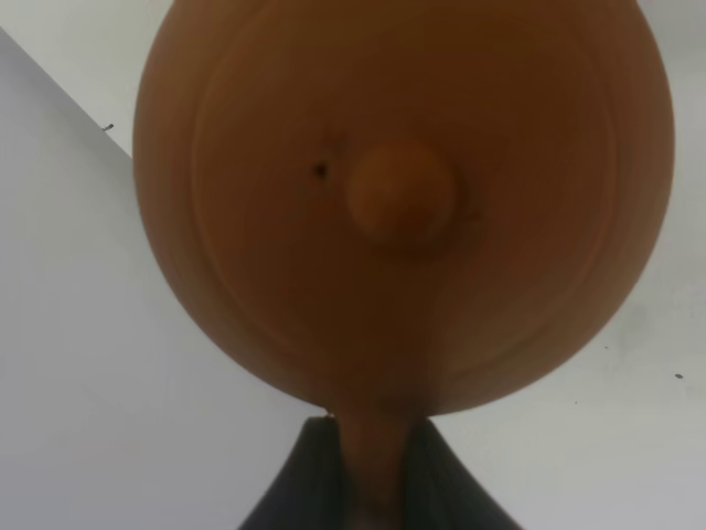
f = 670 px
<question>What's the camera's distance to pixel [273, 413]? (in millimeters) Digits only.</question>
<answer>448</answer>
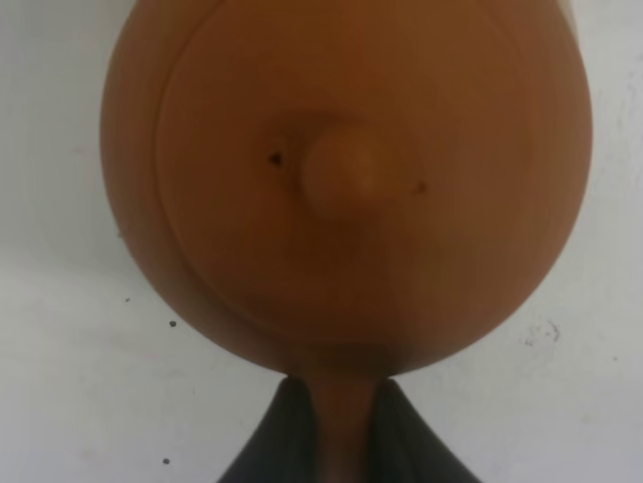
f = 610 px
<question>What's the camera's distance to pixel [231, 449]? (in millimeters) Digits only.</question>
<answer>229</answer>
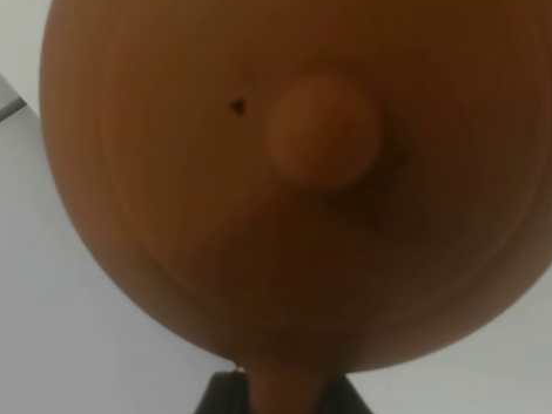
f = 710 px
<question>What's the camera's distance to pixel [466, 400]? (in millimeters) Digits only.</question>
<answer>279</answer>
